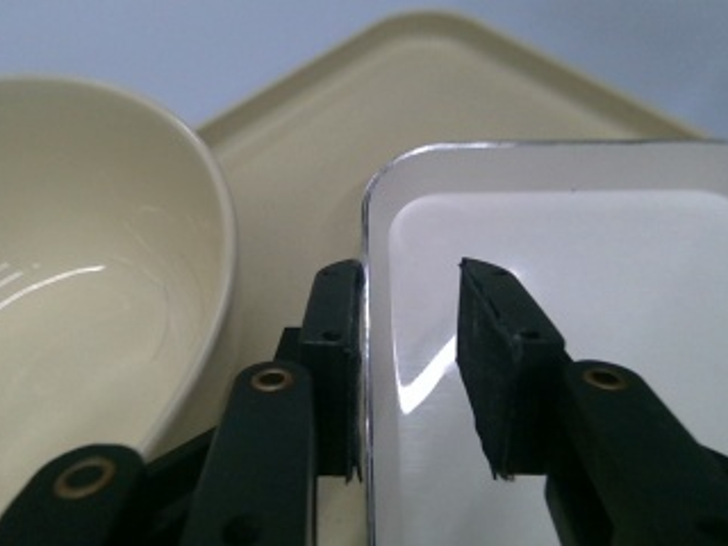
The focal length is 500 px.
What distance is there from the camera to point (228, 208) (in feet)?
0.329

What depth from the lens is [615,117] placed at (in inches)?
8.02

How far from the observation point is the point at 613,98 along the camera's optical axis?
0.204 meters

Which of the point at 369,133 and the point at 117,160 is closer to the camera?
the point at 117,160

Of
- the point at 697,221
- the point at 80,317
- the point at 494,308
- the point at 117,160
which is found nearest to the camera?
the point at 494,308

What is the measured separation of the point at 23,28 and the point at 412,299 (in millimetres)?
250

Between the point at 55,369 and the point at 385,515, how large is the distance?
10.8cm

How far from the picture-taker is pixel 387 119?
0.695 feet

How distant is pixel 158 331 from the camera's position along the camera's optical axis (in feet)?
0.515

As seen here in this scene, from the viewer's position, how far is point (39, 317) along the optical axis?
0.159 meters

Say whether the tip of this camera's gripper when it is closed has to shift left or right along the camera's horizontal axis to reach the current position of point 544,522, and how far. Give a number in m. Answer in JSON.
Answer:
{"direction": "right", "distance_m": 0.038}

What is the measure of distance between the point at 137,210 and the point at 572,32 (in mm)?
228

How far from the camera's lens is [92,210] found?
0.150 metres

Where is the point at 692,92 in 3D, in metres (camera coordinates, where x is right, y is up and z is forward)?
(0.150, 0.082, 0.224)

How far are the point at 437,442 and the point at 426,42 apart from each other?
188 mm

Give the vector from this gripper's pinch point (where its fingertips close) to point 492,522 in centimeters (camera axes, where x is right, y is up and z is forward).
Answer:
(2.5, -5.7, 1.5)

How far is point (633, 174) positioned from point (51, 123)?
0.619 ft

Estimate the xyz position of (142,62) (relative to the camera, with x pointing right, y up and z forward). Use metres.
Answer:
(-0.107, 0.102, 0.236)

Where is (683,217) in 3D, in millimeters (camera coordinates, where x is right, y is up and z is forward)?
(118, 21, 181)

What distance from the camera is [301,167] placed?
0.197 metres

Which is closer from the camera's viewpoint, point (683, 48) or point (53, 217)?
point (53, 217)

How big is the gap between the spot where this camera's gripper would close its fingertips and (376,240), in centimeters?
6.4

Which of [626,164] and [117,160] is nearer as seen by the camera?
[117,160]

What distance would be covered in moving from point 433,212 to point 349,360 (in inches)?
4.58

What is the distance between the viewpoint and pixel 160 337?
0.156 meters

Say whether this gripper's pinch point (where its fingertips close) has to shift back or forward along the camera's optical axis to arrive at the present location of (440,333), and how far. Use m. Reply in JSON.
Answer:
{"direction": "forward", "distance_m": 0.044}

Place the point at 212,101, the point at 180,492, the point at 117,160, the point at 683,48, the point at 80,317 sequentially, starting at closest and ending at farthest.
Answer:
1. the point at 180,492
2. the point at 117,160
3. the point at 80,317
4. the point at 212,101
5. the point at 683,48
